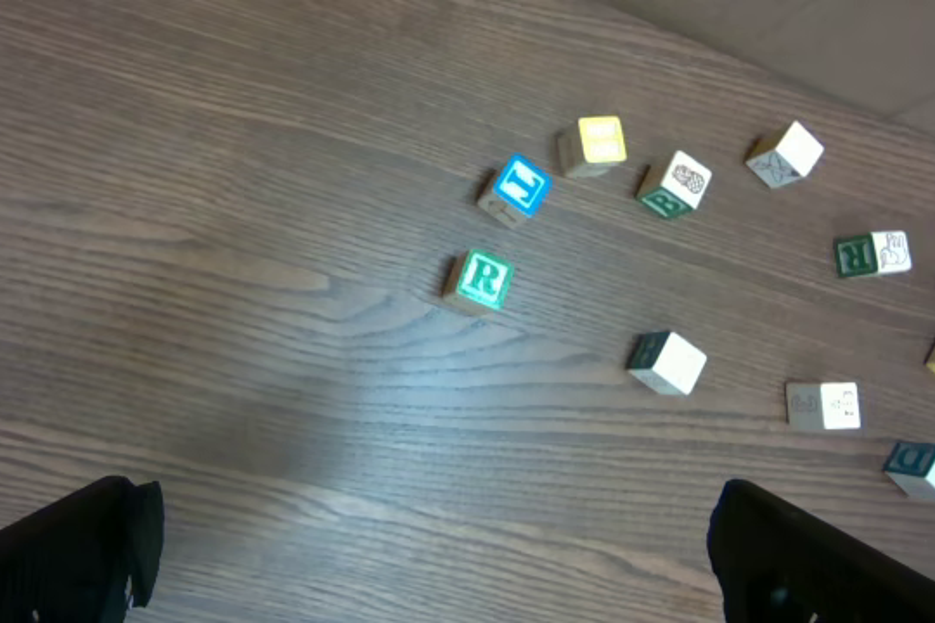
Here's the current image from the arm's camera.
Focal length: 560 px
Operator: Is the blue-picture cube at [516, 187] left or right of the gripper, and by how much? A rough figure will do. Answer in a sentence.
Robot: Lining my fingers up with the blue-picture cube at [516, 187] takes a sideways move of 6 centimeters right.
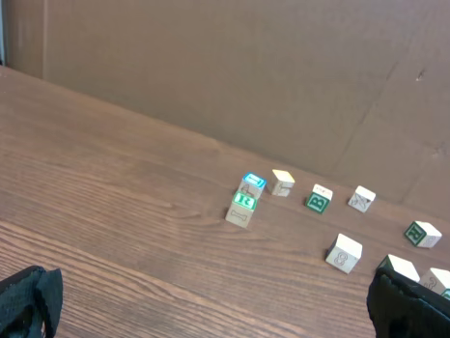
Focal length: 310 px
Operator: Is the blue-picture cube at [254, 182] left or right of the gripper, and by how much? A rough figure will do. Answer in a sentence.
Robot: Lining my fingers up with the blue-picture cube at [254, 182] takes a sideways move of 8 centimeters right.
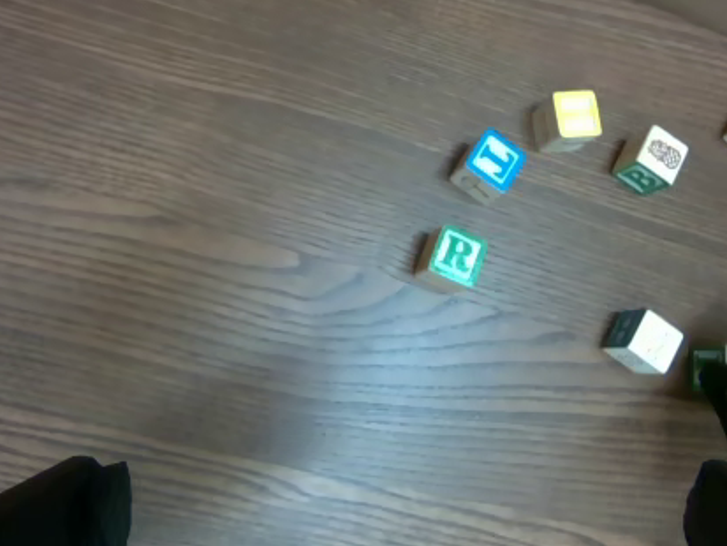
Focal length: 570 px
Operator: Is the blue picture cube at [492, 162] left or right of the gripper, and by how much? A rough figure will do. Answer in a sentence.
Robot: Lining my fingers up with the blue picture cube at [492, 162] takes a sideways move of 7 centimeters right.
